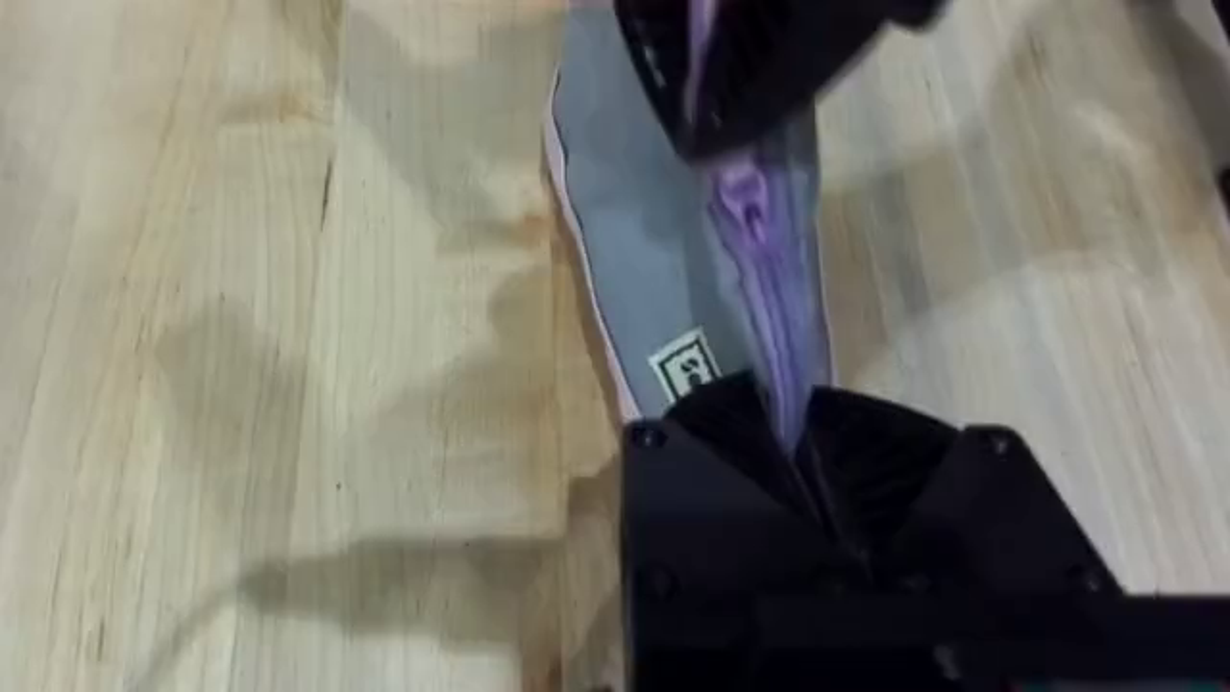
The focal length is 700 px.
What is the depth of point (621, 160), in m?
0.224
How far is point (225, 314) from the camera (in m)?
0.263
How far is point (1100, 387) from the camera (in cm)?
29.2
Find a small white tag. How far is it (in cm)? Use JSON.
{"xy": [685, 366], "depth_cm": 20.9}
